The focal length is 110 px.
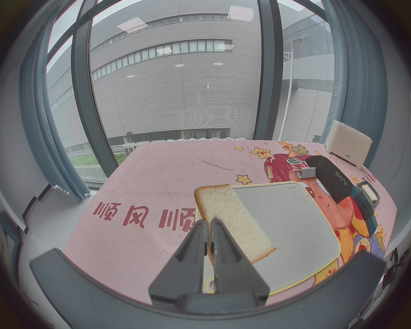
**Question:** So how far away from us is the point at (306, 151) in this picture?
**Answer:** It's roughly 37 cm from the lens.

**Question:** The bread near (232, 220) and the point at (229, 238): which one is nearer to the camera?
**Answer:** the point at (229, 238)

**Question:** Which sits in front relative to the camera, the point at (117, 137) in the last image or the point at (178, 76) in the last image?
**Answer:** The point at (178, 76) in the last image is closer to the camera.

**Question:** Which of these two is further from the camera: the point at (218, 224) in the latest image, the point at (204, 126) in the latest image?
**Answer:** I'd go with the point at (204, 126) in the latest image.

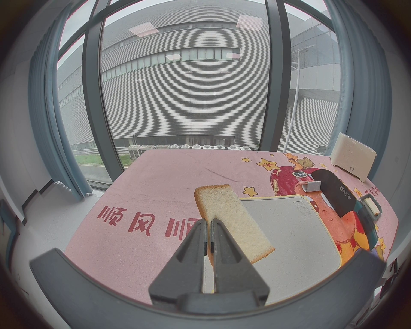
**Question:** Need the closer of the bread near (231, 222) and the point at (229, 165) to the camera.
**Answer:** The bread near (231, 222), by the look of it.

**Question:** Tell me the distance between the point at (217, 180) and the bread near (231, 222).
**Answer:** Around 22 cm.

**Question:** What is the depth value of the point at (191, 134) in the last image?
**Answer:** Roughly 85 cm.

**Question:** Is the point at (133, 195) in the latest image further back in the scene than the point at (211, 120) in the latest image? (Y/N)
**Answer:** N

